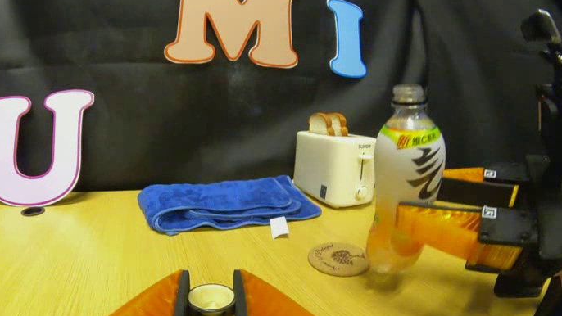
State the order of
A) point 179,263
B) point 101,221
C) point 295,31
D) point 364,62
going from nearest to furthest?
point 179,263 < point 101,221 < point 295,31 < point 364,62

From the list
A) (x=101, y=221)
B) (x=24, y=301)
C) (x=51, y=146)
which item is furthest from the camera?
(x=51, y=146)

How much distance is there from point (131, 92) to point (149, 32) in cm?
17.4

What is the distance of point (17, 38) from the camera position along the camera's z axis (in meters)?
0.326

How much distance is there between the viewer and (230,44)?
0.581m

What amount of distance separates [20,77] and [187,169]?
1.755 feet

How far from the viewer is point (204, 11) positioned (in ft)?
1.685

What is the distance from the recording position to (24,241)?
246mm

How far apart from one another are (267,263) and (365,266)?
5.51 inches

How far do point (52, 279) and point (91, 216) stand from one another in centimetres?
23.5

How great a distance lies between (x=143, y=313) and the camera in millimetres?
93

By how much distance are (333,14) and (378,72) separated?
286mm

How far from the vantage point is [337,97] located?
83.2cm

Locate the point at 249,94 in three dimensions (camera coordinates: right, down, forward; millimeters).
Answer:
(-78, -189, 670)

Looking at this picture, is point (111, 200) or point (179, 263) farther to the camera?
point (111, 200)

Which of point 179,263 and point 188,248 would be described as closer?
point 179,263

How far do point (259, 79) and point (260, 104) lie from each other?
0.078m

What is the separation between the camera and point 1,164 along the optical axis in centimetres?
34.0

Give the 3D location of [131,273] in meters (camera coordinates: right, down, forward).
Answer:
(-0.180, 0.170, 0.263)

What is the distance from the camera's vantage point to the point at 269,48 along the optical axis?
2.119ft

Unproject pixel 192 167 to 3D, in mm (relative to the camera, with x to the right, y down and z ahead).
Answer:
(-233, 29, 663)

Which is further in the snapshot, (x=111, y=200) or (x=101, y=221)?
(x=111, y=200)

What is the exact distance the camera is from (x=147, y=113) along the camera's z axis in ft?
1.839
